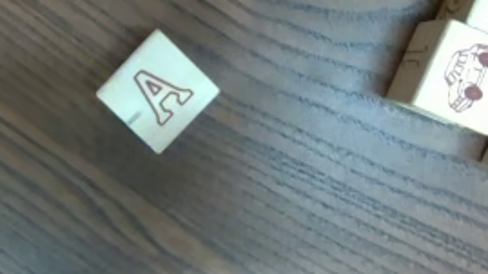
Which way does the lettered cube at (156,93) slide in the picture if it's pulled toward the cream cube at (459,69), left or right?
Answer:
Right.
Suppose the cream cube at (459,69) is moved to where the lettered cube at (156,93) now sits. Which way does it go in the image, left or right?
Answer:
Left.
